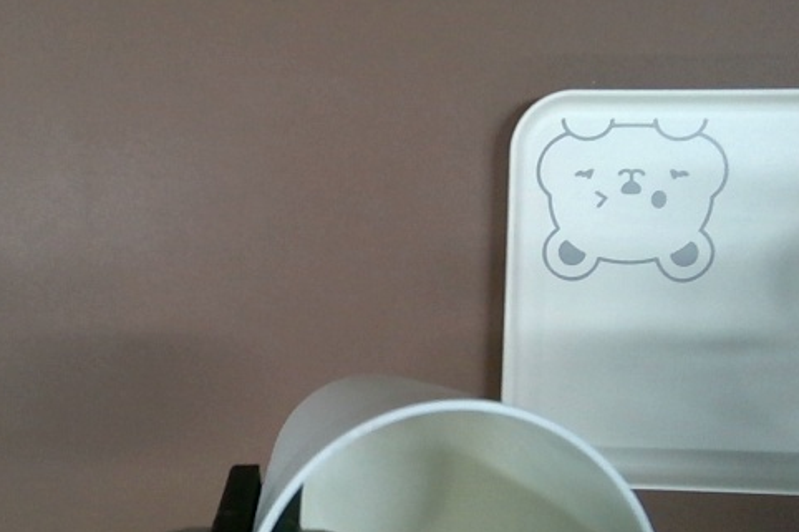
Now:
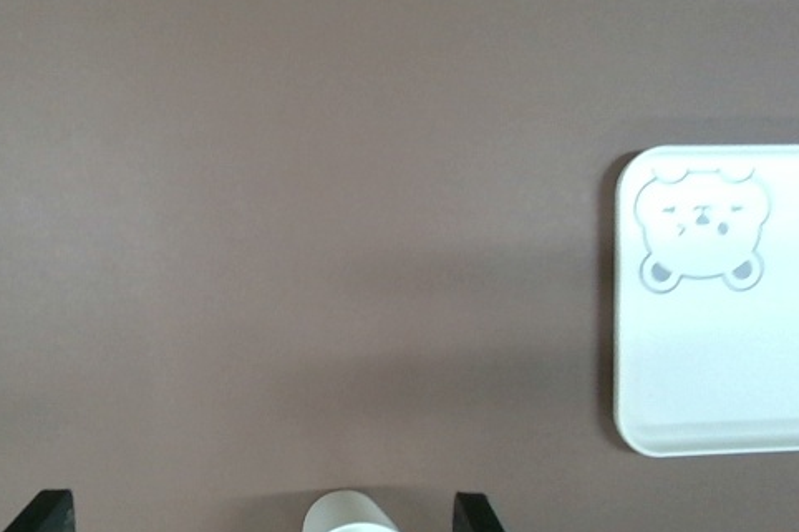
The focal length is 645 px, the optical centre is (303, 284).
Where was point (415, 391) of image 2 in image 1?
[254, 385]
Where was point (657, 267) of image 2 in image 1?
[566, 247]
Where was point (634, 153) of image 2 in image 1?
[537, 99]
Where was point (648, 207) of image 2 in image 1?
[557, 170]
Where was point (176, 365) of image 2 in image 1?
out of view
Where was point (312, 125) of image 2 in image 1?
[139, 65]
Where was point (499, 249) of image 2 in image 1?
[361, 218]
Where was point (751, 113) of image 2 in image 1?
[707, 48]
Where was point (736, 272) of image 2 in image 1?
[676, 257]
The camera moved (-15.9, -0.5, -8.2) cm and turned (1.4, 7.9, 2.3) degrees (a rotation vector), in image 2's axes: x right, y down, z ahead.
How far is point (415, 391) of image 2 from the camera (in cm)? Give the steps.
Same point in image 1: (254, 385)
Lens distortion: small
Without the rotation = (254, 385) rotated by (-1.4, -7.9, -2.3) degrees = (167, 407)
Shift in x = 167 − 415 = -248 px
Pixels from centre = 167 − 303 = -136 px
Depth = (focal length × move right − pixels from centre × move ahead) ÷ shift = (645 × (-15.9) − (-136) × (-8.2)) ÷ (-248) = (-10255.5 − 1115.2) ÷ (-248) = -11370.7 ÷ (-248) = 45.8 cm
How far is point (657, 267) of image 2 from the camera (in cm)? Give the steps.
Same point in image 1: (566, 247)
Lens distortion: small
Without the rotation = (566, 247) rotated by (-1.4, -7.9, -2.3) degrees = (466, 256)
Shift in x = 466 − 657 = -191 px
Pixels from centre = 466 − 303 = 163 px
Depth = (focal length × move right − pixels from centre × move ahead) ÷ shift = (645 × (-15.9) − 163 × (-8.2)) ÷ (-191) = (-10255.5 − (-1336.6)) ÷ (-191) = -8918.9 ÷ (-191) = 46.7 cm
